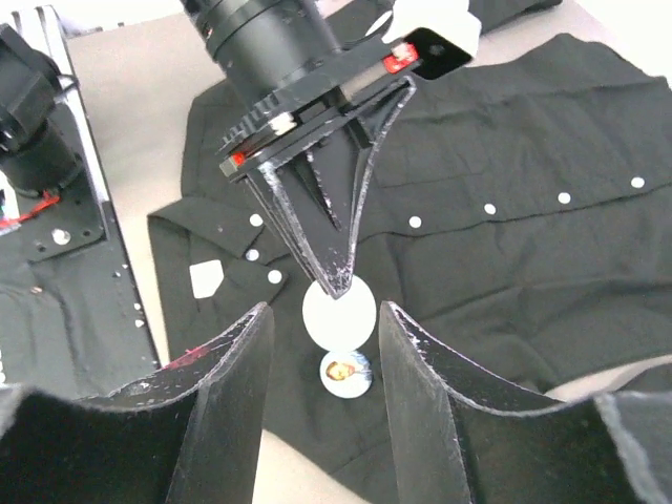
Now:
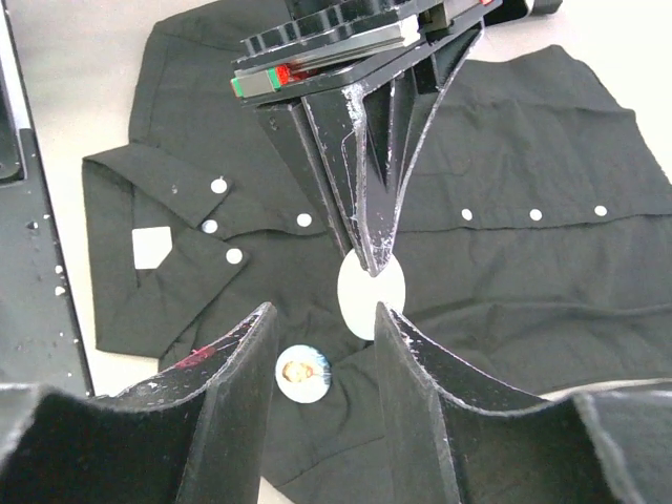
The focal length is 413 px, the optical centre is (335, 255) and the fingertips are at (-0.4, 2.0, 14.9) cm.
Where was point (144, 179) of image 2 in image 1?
[195, 224]
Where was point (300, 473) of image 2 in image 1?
[350, 460]
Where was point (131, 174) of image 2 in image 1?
[185, 222]
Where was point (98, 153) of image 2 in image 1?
[158, 210]
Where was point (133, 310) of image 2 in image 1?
[196, 332]
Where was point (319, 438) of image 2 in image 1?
[365, 428]
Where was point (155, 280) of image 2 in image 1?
[212, 306]
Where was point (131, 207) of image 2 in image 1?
[188, 248]
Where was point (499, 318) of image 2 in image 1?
[532, 301]
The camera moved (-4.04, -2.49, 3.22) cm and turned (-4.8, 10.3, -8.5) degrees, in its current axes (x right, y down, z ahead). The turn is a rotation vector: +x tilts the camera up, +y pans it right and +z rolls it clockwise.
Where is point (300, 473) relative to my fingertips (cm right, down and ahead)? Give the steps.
Same point in image 1: (350, 460)
Lens distortion: small
Corrected for the turn = (350, 460) rotated by (4.8, -10.3, 8.5) degrees = (249, 416)
Shift in y = 416 - 473 = -57 px
Pixels from centre = 416 - 255 = 161 px
Depth = (focal length · move down - pixels from centre · move ahead) / shift = (413 · (-2.49) - 161 · 3.22) / (-57) = (-1028.37 - 518.42) / (-57) = -1546.79 / (-57) = 27.1 cm
Right of the camera = (x - centre x) · depth / focal length = (300 - 335) · 27.1 / 413 = -2.3 cm
Down from the camera = (y - centre y) · depth / focal length = (473 - 255) · 27.1 / 413 = 14.3 cm
From the fingertips = (right, down, depth) - fingertips = (-2.3, 14.3, 27.1) - (-0.4, 2.0, 14.9) = (-1.9, 12.3, 12.2) cm
Between the fingers? no
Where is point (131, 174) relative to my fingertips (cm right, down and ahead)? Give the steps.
Same point in image 1: (185, 222)
Lens distortion: small
Corrected for the turn = (185, 222) rotated by (4.8, -10.3, 8.5) degrees = (102, 152)
Shift in x = 102 - 131 = -29 px
Pixels from centre = 102 - 335 = -233 px
Depth = (focal length · move right - pixels from centre · move ahead) / shift = (413 · (-4.04) - (-233) · 3.22) / (-29) = (-1668.52 - (-750.26)) / (-29) = -918.26 / (-29) = 31.7 cm
Right of the camera ≈ -15.8 cm
Down from the camera ≈ -6.3 cm
From the fingertips = (right, down, depth) - fingertips = (-15.8, -6.3, 31.7) - (-0.4, 2.0, 14.9) = (-15.4, -8.3, 16.8) cm
Between the fingers? no
